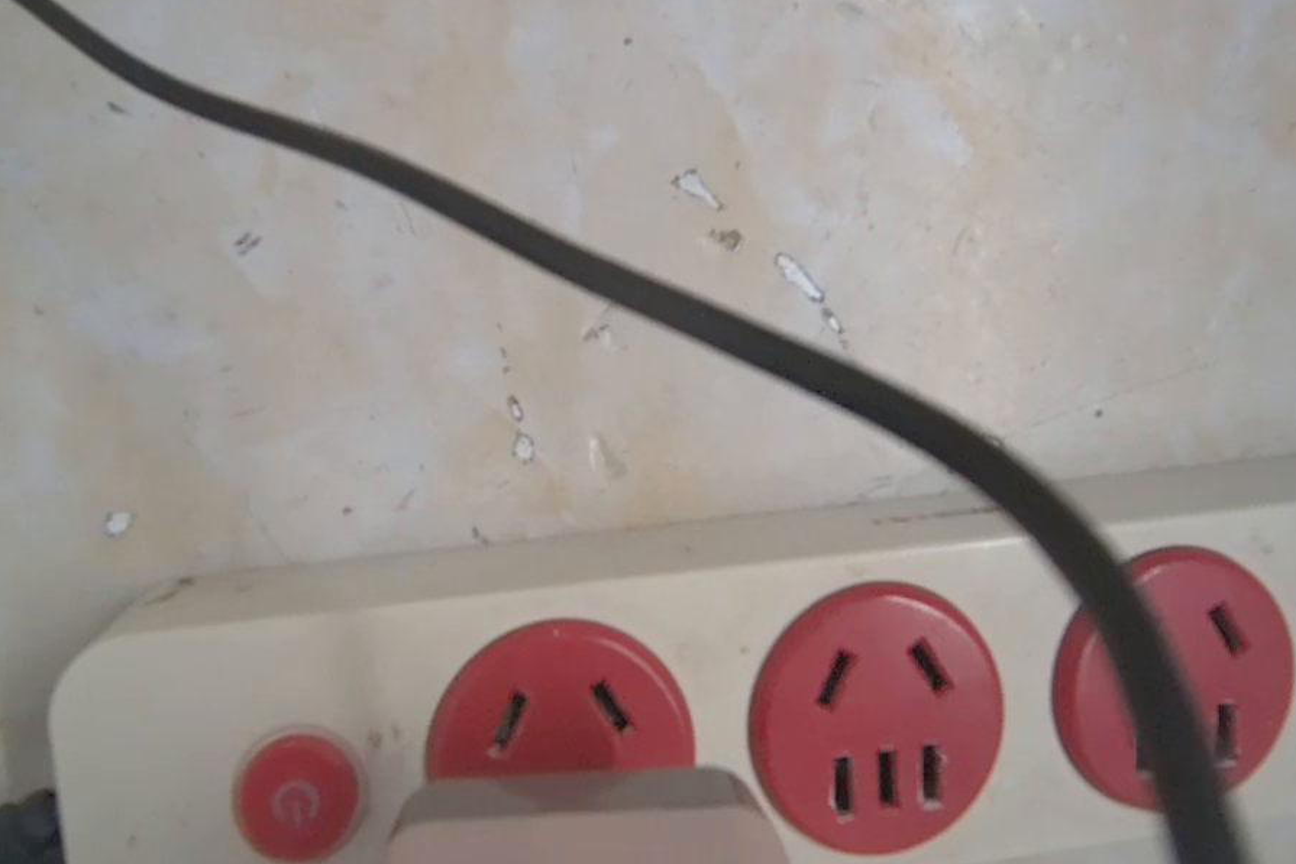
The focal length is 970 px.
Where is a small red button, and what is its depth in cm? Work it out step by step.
Pixel: (303, 786)
Endpoints: (298, 731), (298, 861)
Span in the image = 861 - 731 = 130 px
Real span ~ 1.6 cm
Depth = focal length * real span / span in the image = 970 * 1.6 / 130 = 11.9 cm
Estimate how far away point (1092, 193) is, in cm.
16.1
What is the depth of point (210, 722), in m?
0.13
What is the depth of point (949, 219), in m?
0.16
